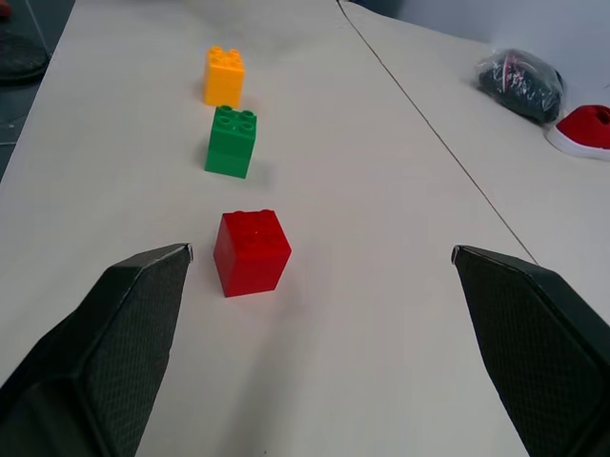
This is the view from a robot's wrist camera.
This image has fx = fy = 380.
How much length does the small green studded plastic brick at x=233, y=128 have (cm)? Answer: Roughly 4.5 centimeters.
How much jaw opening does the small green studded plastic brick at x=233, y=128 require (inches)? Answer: Roughly 1.1 inches.
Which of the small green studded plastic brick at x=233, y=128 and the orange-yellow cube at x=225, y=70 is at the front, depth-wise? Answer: The small green studded plastic brick.
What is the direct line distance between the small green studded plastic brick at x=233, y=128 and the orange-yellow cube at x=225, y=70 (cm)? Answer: Roughly 8.5 centimeters.
